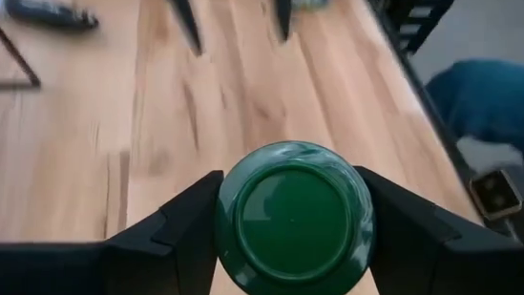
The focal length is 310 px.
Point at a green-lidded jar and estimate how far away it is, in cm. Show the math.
Location: (296, 229)
Edges: (215, 221), (373, 219)
Size in the image = √((373 - 215)² + (221 - 219)²) = 158 px
Actual size ≈ 4.1 cm
Depth = focal length × actual size / size in the image = 310 × 4.1 / 158 = 8.0 cm
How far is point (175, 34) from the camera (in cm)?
43.0
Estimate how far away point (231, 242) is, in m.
0.080
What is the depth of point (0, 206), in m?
0.280
